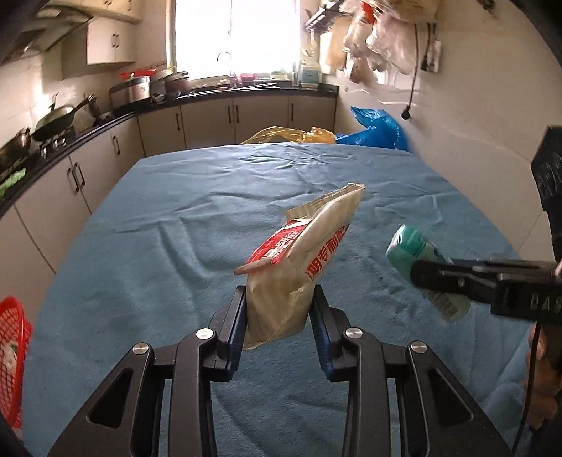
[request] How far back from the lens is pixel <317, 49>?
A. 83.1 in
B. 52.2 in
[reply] B. 52.2 in
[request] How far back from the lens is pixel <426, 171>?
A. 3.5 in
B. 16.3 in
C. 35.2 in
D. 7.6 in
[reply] B. 16.3 in
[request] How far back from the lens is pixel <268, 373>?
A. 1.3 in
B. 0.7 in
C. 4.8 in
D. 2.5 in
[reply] C. 4.8 in
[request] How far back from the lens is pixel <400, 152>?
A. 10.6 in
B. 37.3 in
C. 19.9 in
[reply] C. 19.9 in
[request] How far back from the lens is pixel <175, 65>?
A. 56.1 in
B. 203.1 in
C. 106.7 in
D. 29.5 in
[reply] A. 56.1 in
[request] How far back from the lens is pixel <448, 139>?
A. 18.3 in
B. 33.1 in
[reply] A. 18.3 in
